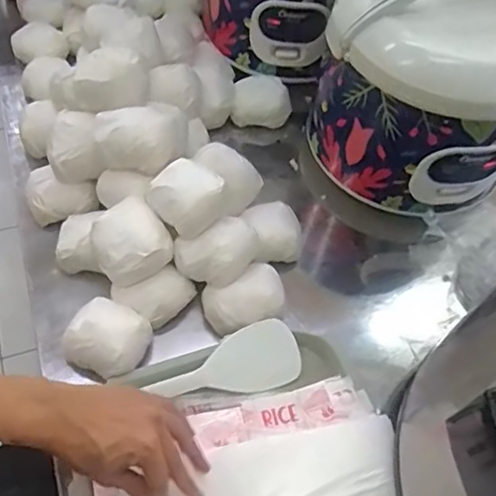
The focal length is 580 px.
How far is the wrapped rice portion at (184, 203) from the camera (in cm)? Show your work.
Endpoints: (164, 169), (214, 222)
Physical size ≈ 7.7 cm
Size in the image = √((214 - 164)² + (222 - 169)²) = 73 px
Distance = focal length · physical size / size in the image = 580 · 7.7 / 73 = 61.2 cm
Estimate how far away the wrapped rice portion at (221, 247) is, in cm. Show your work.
Endpoints: (174, 251), (258, 251)
Physical size ≈ 9.0 cm
Size in the image = 258 - 174 = 84 px
Distance = focal length · physical size / size in the image = 580 · 9.0 / 84 = 62.1 cm
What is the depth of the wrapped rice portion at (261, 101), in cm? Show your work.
Endpoints: (232, 108), (292, 109)
Physical size ≈ 8.1 cm
Size in the image = √((292 - 232)² + (109 - 108)²) = 60 px
Distance = focal length · physical size / size in the image = 580 · 8.1 / 60 = 78.3 cm
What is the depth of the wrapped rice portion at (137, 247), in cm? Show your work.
Endpoints: (107, 209), (151, 275)
Physical size ≈ 8.5 cm
Size in the image = √((151 - 107)² + (275 - 209)²) = 79 px
Distance = focal length · physical size / size in the image = 580 · 8.5 / 79 = 62.4 cm
